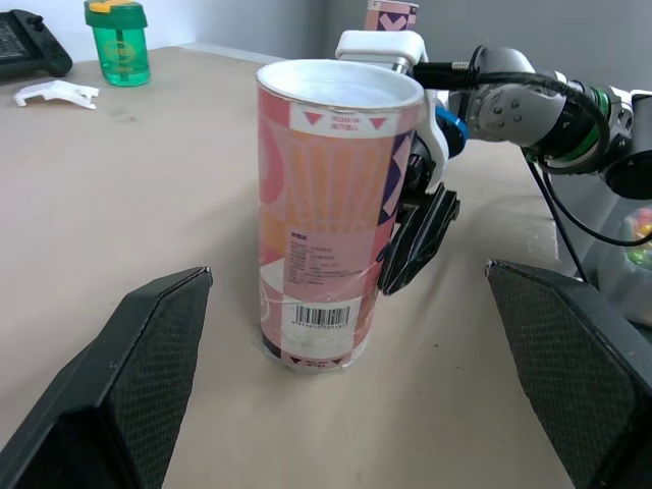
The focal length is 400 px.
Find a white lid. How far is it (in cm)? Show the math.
Pixel: (333, 84)
Opposite edges: (257, 76), (423, 93)
Size in the image = √((423 - 257)² + (93 - 76)²) = 167 px
True size ≈ 6.1 cm
Depth = focal length · true size / size in the image = 400 · 6.1 / 167 = 14.6 cm
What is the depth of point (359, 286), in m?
0.177
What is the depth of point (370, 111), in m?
0.131
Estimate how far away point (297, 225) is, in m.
0.158
